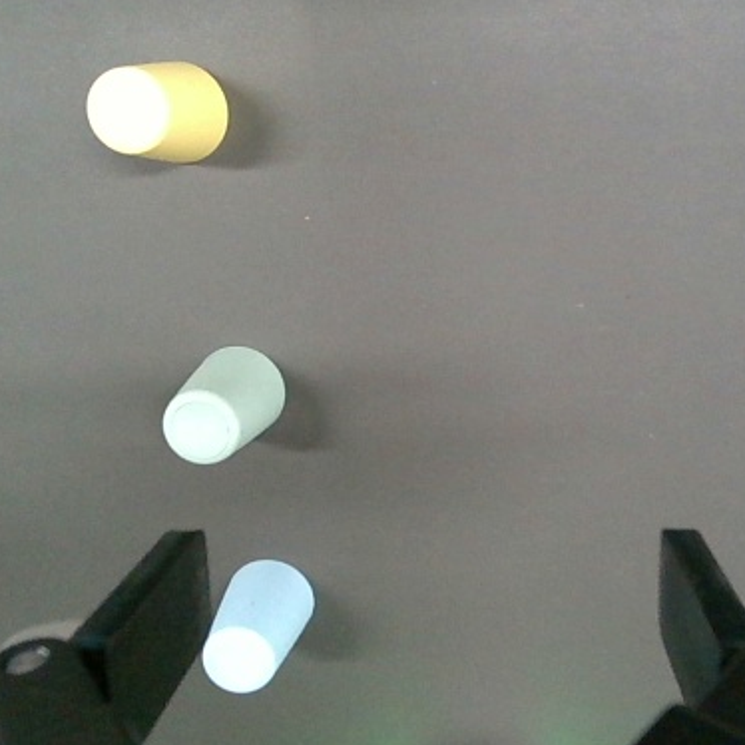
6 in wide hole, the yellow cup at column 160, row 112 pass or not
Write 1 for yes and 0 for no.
1
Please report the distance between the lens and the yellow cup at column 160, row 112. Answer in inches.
20.0 in
